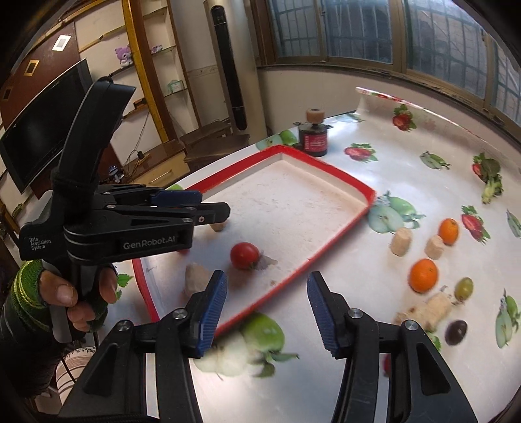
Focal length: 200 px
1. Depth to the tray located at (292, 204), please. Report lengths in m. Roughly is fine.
0.28 m
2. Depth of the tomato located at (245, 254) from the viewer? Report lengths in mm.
201 mm
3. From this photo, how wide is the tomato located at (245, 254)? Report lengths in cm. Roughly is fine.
3 cm
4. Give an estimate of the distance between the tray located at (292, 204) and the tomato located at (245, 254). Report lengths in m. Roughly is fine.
0.11 m
